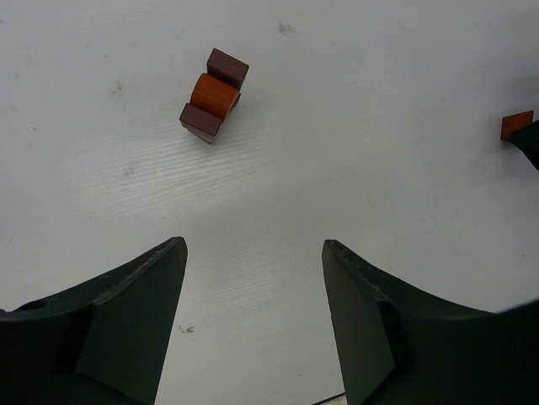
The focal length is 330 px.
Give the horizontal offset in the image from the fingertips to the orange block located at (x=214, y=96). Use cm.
3.4cm to the left
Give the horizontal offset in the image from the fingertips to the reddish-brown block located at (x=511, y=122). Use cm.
30.7cm to the right
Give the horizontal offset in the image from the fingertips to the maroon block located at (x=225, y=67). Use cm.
2.6cm to the left
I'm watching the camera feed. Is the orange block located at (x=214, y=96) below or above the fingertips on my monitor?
Above
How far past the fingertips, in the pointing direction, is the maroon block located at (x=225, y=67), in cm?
Around 15.6cm
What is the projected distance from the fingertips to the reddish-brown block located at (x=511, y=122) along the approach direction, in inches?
Around 10.1in
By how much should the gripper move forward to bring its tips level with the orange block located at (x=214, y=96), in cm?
Around 14.0cm
